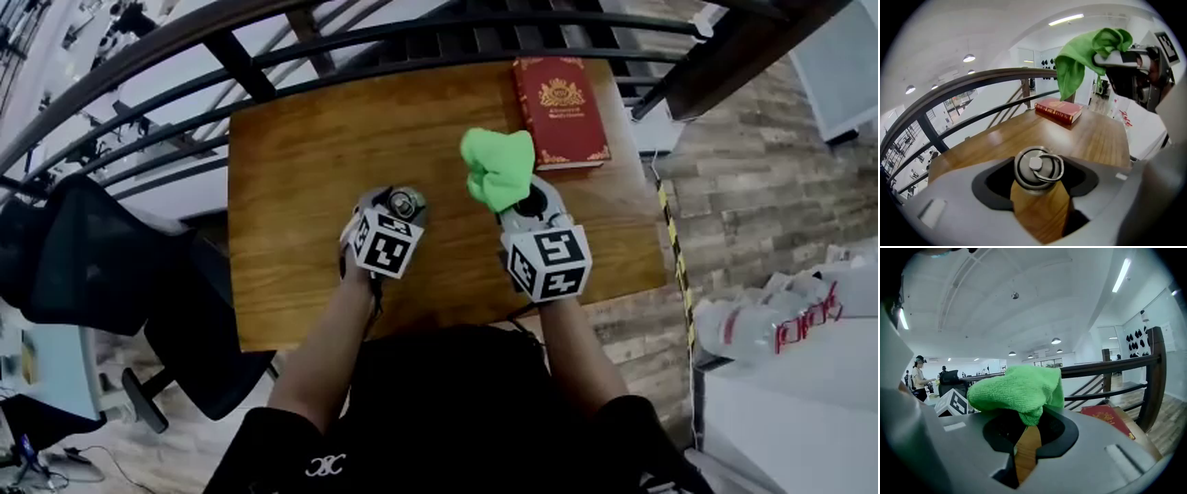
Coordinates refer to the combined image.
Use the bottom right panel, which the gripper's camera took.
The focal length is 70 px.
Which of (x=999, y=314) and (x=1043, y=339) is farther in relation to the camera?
(x=1043, y=339)

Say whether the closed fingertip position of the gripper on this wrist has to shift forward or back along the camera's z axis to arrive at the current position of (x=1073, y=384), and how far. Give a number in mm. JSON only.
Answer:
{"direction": "forward", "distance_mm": 1645}

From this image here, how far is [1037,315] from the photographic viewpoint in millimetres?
2901

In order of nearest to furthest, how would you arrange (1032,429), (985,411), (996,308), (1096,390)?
(985,411) → (1032,429) → (1096,390) → (996,308)

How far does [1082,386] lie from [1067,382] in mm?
416

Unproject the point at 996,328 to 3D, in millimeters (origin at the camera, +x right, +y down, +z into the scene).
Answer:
(-1994, -2057, 3317)

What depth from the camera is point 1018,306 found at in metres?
2.256

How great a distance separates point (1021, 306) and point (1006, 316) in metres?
0.856

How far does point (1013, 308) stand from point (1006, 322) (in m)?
0.873

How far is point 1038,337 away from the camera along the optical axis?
15.497 ft

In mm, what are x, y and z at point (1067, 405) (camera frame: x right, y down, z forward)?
(904, 1031, 1718)

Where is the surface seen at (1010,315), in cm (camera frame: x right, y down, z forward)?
(-105.4, -228.1, 266.9)

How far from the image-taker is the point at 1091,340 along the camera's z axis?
2301mm

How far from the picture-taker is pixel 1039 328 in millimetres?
3855

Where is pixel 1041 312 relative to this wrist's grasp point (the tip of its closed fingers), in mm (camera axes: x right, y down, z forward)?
(337, -2483, 2591)

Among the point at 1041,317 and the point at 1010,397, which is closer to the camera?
the point at 1010,397

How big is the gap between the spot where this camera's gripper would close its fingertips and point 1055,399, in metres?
0.044

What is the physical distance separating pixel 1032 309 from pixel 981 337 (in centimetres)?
333.1

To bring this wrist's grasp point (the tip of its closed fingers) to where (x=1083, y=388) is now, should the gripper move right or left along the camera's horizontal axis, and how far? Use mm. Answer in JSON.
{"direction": "right", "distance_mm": 1244}

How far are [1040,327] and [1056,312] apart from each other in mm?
1281

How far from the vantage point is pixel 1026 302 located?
7.055ft

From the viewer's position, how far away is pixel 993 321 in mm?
2780

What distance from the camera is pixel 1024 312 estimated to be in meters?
2.612

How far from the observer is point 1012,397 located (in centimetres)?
6.4

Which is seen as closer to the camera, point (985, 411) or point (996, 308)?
point (985, 411)

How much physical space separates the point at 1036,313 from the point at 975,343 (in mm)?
3951

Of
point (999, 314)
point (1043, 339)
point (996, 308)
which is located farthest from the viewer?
point (1043, 339)
